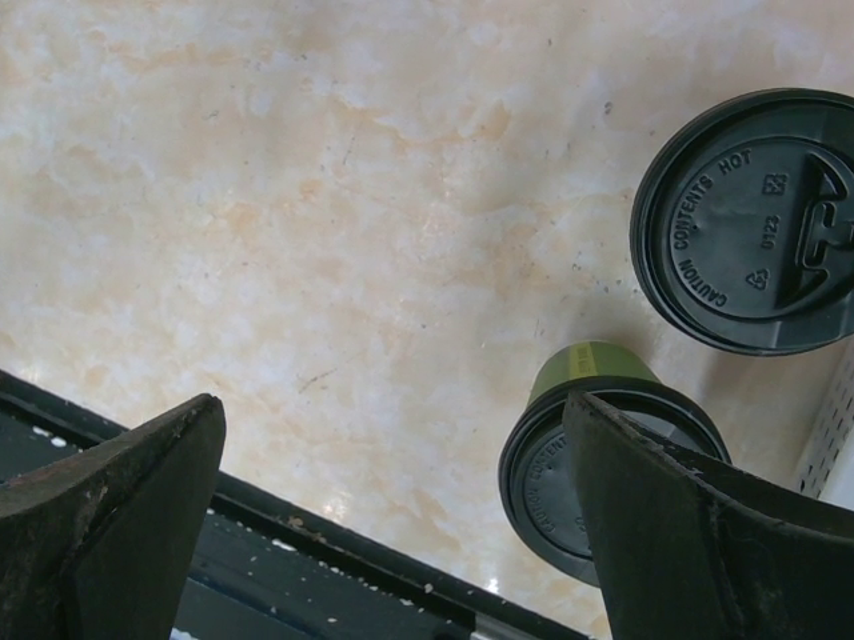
Report the distance the black lid at (x=783, y=210) lies ahead of the fingertips along the gripper's heading. Use cm. Answer: approximately 6.6 centimetres
Is the black lid at (x=783, y=210) on the gripper's right or left side? Answer: right
